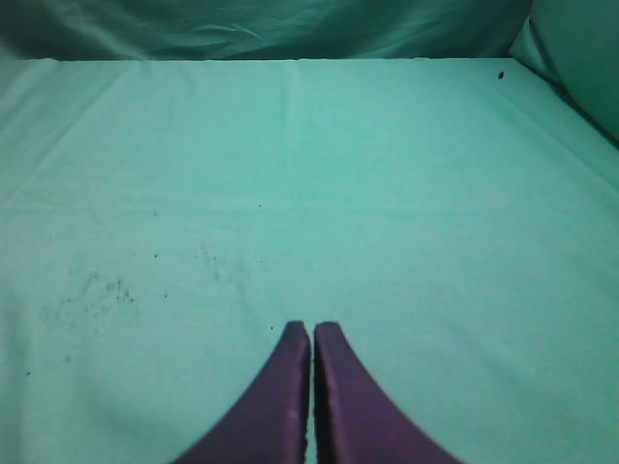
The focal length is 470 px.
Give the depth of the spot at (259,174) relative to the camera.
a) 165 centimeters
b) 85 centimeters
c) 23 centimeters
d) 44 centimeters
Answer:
d) 44 centimeters
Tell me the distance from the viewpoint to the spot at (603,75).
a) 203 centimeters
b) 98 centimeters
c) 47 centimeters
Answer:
c) 47 centimeters
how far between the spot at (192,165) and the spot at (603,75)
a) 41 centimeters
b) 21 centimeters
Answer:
a) 41 centimeters
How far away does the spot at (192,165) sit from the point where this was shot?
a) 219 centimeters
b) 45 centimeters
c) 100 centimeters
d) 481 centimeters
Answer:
b) 45 centimeters
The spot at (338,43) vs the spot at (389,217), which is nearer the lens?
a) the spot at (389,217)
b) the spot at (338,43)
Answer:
a) the spot at (389,217)
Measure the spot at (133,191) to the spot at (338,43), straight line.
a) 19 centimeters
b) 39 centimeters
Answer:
b) 39 centimeters
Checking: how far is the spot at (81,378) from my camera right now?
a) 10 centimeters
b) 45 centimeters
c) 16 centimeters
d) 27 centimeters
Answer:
d) 27 centimeters
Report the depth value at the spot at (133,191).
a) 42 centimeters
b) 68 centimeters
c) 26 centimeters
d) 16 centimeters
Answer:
a) 42 centimeters
